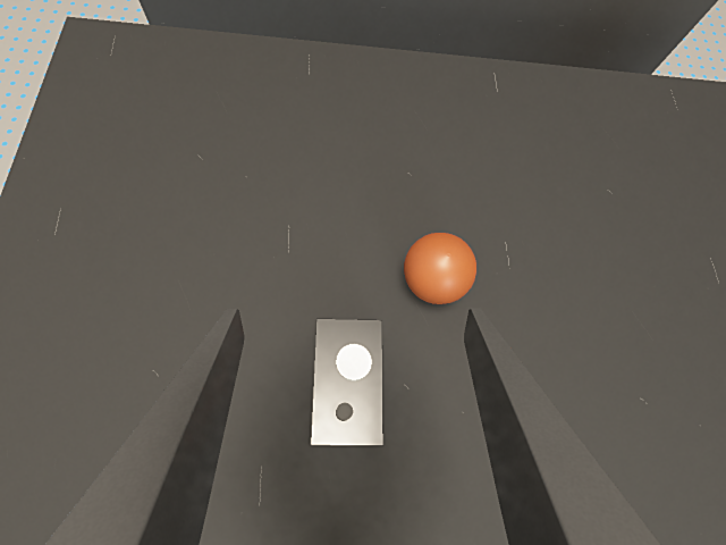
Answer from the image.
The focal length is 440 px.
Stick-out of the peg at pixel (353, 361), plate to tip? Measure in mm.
About 8 mm
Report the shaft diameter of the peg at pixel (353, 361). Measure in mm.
About 25 mm
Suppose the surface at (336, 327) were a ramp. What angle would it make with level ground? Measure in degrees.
About 0°
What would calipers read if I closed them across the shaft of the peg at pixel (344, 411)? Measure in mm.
About 11 mm
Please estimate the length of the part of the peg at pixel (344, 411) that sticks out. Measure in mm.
About 24 mm
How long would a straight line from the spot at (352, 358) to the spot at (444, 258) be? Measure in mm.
About 98 mm
